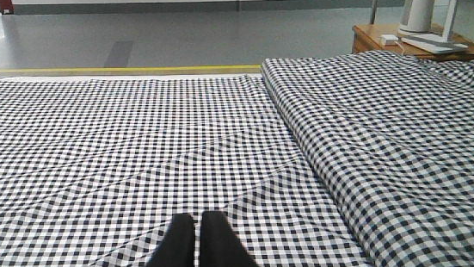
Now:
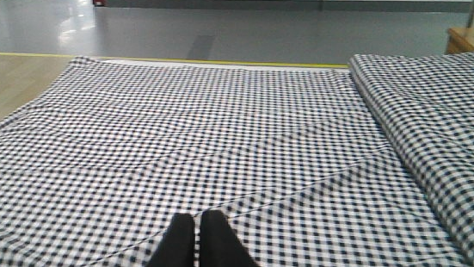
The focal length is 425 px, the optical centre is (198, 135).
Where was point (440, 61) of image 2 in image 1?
[346, 61]
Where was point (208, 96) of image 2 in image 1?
[117, 113]
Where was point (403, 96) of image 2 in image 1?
[312, 101]
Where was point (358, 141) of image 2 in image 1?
[271, 152]
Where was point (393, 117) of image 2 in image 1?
[303, 124]
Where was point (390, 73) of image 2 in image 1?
[300, 77]
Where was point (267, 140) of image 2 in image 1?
[178, 159]
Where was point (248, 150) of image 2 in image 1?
[158, 172]
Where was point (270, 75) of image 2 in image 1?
[184, 84]
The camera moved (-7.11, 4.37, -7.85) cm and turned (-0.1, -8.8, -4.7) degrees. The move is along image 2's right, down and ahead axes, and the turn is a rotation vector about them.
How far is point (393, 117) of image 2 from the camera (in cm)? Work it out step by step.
In image 1: (303, 124)
Lens distortion: small
Corrected for the turn = (303, 124) rotated by (0.1, 8.8, 4.7) degrees = (376, 135)
Shift in y = 135 - 117 = 18 px
Pixels from centre = 135 - 135 = 0 px
Depth = (focal length * move down - pixels from centre * move ahead) / shift = (425 * 4.37 - 0 * (-7.85)) / 18 = (1857.25 - 0) / 18 = 1857.25 / 18 = 103.2 cm
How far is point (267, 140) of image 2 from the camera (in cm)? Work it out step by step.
In image 1: (178, 159)
Lens distortion: small
Corrected for the turn = (178, 159) rotated by (0.1, 8.8, 4.7) degrees = (242, 159)
Shift in x = 242 - 267 = -25 px
Pixels from centre = 242 - 198 = 44 px
Depth = (focal length * move right - pixels from centre * move ahead) / shift = (425 * (-7.11) - 44 * (-7.85)) / (-25) = (-3021.75 - (-345.4)) / (-25) = -2676.35 / (-25) = 107.1 cm
